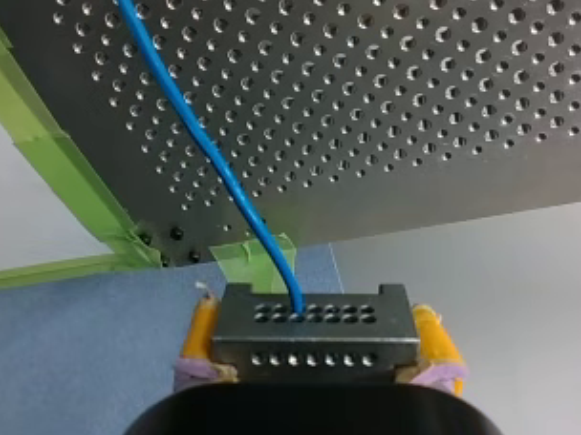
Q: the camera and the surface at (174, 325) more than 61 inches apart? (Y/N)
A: N
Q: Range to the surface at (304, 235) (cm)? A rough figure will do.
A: Somewhere near 46 centimeters.
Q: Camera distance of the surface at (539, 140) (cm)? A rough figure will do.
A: Approximately 38 centimeters.
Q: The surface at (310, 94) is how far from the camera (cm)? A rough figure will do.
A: It's about 37 centimeters away.
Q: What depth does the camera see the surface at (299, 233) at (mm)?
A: Depth: 463 millimeters.
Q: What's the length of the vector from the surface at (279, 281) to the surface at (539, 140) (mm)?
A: Around 230 millimeters, point to point.
